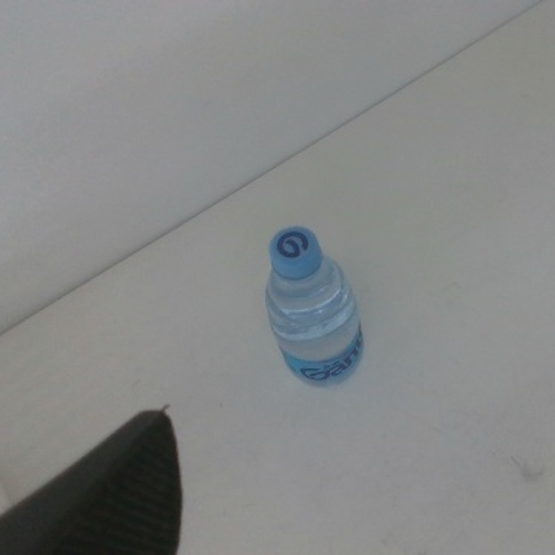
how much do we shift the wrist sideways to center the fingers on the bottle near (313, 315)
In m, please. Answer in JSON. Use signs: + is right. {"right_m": -0.039}
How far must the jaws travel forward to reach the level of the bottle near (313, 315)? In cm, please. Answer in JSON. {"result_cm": 32.8}
